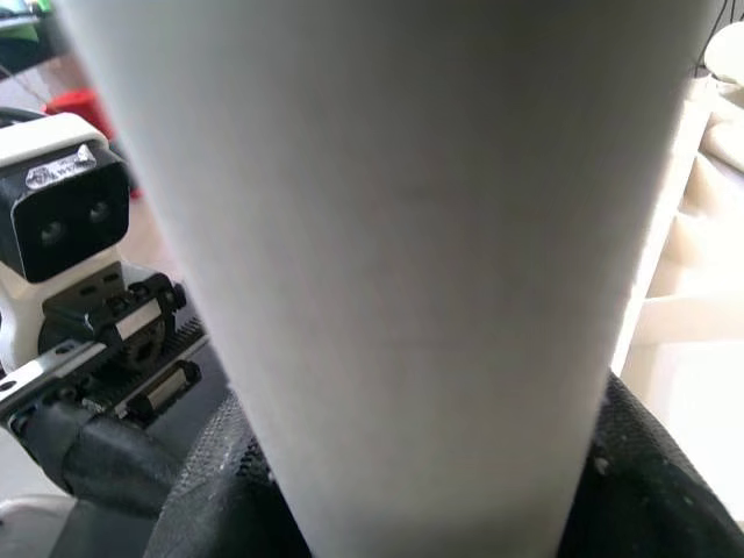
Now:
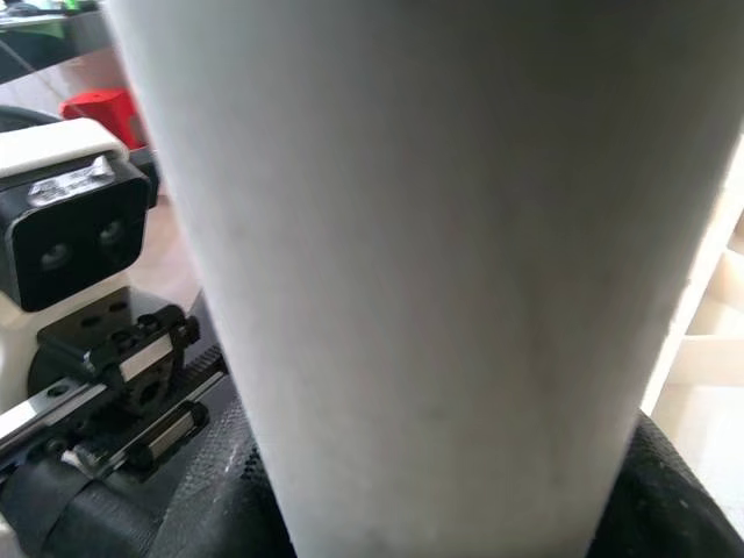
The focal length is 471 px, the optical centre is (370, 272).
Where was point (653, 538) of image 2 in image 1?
on the gripper
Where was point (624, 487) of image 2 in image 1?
on the gripper
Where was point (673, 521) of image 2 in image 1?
on the gripper
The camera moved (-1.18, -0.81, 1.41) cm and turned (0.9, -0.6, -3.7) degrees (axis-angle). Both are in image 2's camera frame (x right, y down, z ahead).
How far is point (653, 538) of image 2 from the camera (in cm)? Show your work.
In image 1: it moves with the camera, so can't triangulate
Depth ≈ 6.0 cm
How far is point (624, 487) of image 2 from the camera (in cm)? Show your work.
In image 1: it moves with the camera, so can't triangulate
Depth ≈ 6.4 cm
